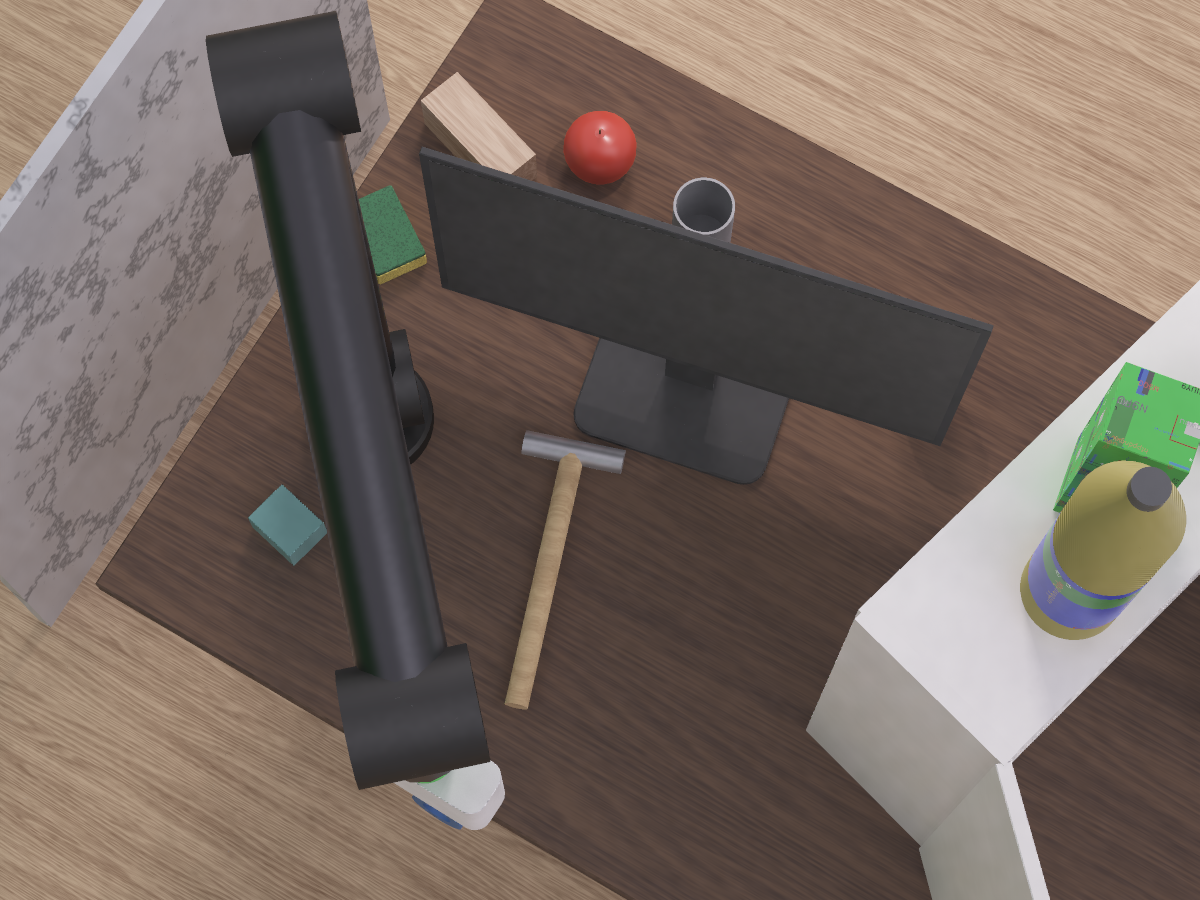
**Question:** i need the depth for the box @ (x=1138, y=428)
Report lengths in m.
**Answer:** 1.88 metres

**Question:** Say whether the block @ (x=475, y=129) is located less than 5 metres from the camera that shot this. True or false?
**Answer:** true

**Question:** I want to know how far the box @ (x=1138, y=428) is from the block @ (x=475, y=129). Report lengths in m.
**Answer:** 1.02 metres

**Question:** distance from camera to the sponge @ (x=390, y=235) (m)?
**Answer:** 2.65 metres

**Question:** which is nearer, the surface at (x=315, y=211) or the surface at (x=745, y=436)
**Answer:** the surface at (x=315, y=211)

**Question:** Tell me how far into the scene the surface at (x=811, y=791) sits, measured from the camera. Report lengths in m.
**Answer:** 2.50 metres

